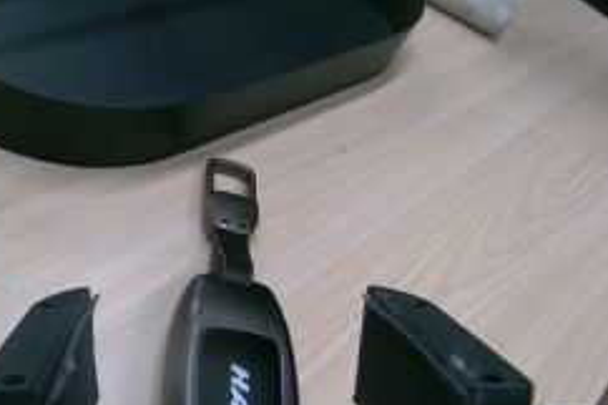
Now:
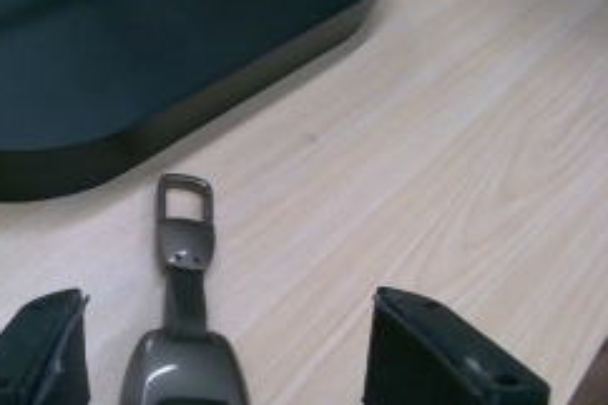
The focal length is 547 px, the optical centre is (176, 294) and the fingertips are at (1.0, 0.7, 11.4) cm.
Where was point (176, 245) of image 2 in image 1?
[224, 212]
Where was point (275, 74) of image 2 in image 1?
[311, 92]
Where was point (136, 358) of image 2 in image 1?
[187, 297]
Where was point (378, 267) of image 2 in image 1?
[408, 260]
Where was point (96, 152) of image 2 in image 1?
[150, 126]
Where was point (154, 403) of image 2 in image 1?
[204, 332]
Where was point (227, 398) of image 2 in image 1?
[273, 337]
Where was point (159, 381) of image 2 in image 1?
[209, 315]
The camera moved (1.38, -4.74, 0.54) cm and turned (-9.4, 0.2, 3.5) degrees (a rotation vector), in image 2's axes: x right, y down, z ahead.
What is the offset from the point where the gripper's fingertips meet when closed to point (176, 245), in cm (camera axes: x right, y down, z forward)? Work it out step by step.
Match in image 1: (224, 212)
Lens distortion: small
Without the rotation = (224, 212) rotated by (9.4, -0.2, -3.5) degrees = (216, 114)
Parallax in y = 114 - 245 = -131 px
Pixels from centre = 114 - 294 = -180 px
Depth = (focal length * move down - pixels from centre * move ahead) / parallax = (547 * (-4.74) - (-180) * 0.54) / (-131) = (-2592.78 - (-97.2)) / (-131) = -2495.58 / (-131) = 19.1 cm
Right of the camera = (x - centre x) * depth / focal length = (176 - 176) * 19.1 / 547 = 0.0 cm
Down from the camera = (y - centre y) * depth / focal length = (245 - 294) * 19.1 / 547 = -1.7 cm
From the fingertips = (right, down, depth) - fingertips = (0.0, -1.7, 19.1) - (1.0, 0.7, 11.4) = (-1.0, -2.4, 7.7) cm
Between the fingers? no
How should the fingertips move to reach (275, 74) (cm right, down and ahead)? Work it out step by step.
Match in image 1: (311, 92)
Lens distortion: small
Without the rotation = (311, 92) rotated by (9.4, -0.2, -3.5) degrees = (303, -26)
Parallax in y = -26 - 74 = -100 px
Pixels from centre = -26 - 294 = -320 px
Depth = (focal length * move down - pixels from centre * move ahead) / parallax = (547 * (-4.74) - (-320) * 0.54) / (-100) = (-2592.78 - (-172.8)) / (-100) = -2419.98 / (-100) = 24.2 cm
Right of the camera = (x - centre x) * depth / focal length = (275 - 176) * 24.2 / 547 = 4.4 cm
Down from the camera = (y - centre y) * depth / focal length = (74 - 294) * 24.2 / 547 = -9.7 cm
From the fingertips = (right, down, depth) - fingertips = (4.4, -9.7, 24.2) - (1.0, 0.7, 11.4) = (3.4, -10.4, 12.8) cm
Between the fingers? no
